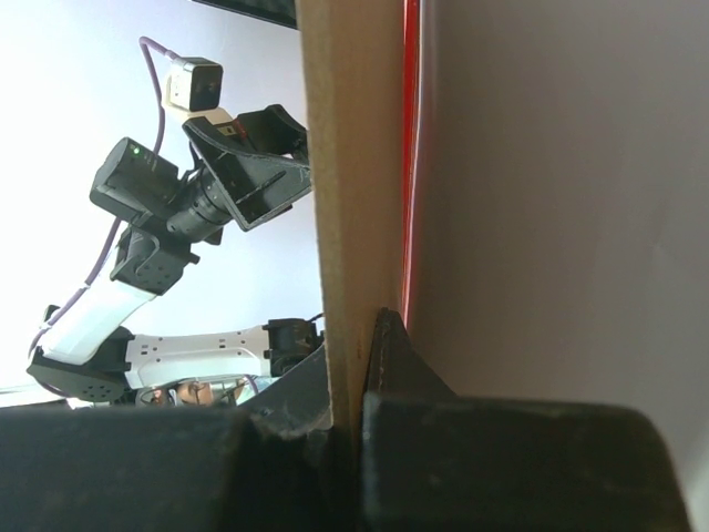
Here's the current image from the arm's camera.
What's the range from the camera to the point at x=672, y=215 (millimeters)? 132 millimeters or so.
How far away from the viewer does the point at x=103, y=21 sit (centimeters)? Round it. Maybe 77 centimeters.
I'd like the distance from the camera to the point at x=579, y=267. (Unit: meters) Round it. Close to 0.18 meters.
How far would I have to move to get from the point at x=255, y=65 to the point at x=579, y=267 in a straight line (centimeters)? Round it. Just about 78 centimeters.
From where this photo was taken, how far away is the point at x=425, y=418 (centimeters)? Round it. Estimated at 3 centimeters.
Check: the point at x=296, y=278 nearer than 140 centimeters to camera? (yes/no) Yes
